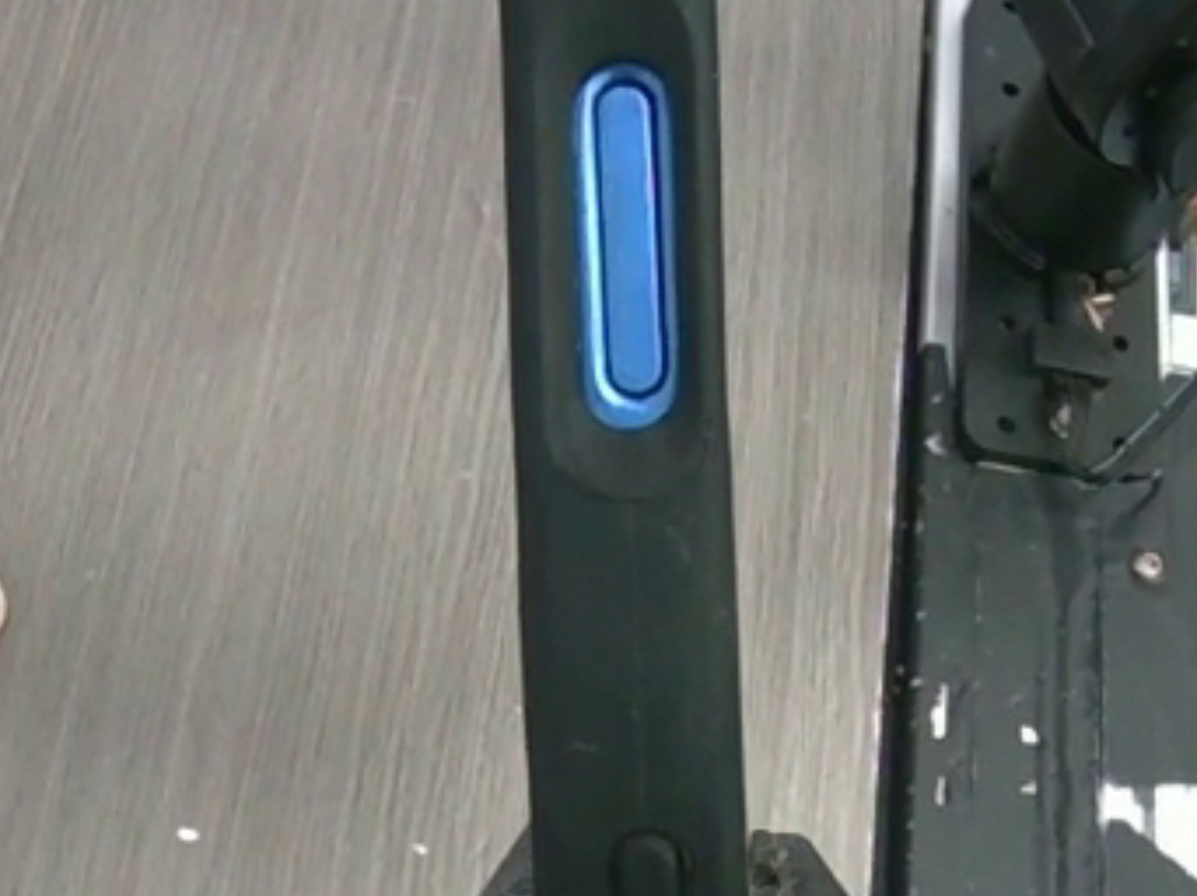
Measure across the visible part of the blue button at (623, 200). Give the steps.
Real span: about 1.9 cm
Endpoints: (619, 67), (631, 428)
Apparent span = sqrt((631 - 619)^2 + (428 - 67)^2) = 361 px
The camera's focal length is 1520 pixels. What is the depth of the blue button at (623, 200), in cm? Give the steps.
Distance from the camera = focal length * real span / apparent span = 1520 * 1.9 / 361 = 8.0 cm
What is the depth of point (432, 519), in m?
0.455
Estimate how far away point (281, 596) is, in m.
0.437
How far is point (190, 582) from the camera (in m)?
0.434
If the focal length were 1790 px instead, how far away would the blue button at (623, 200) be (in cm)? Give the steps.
Distance from the camera = focal length * real span / apparent span = 1790 * 1.9 / 361 = 9.4 cm
